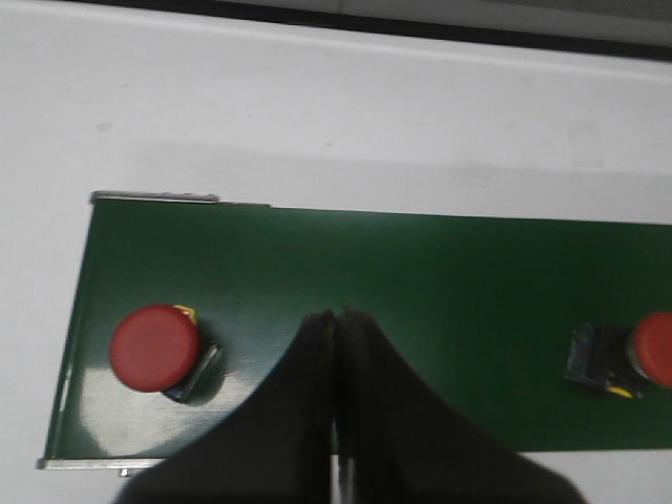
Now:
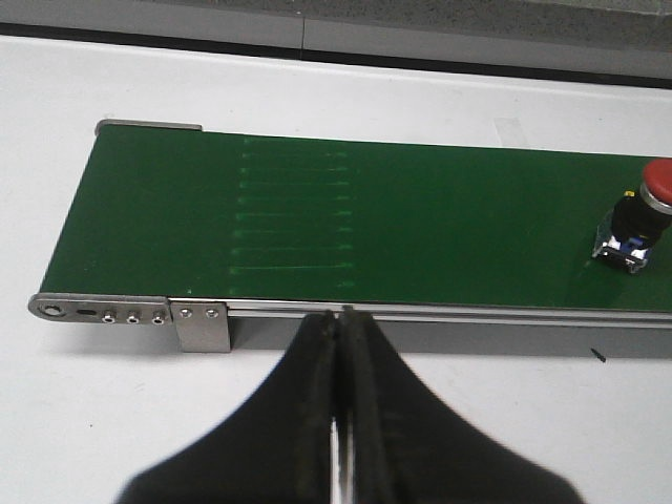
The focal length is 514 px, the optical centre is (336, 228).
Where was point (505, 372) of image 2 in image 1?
hidden
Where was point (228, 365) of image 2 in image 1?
hidden
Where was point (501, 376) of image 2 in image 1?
hidden
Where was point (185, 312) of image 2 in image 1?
hidden
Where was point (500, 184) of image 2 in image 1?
[571, 278]
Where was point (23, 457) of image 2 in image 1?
out of view
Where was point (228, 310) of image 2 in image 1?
hidden
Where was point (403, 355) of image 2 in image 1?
hidden
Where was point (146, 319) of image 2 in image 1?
hidden
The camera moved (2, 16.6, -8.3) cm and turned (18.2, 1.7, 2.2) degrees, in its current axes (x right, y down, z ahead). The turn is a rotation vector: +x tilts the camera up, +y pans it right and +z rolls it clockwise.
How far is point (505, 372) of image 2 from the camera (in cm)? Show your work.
Match in image 1: hidden, so can't triangulate
Estimated depth ≈ 37.9 cm
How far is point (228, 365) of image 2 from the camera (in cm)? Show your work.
Match in image 1: hidden, so can't triangulate
Estimated depth ≈ 36.1 cm
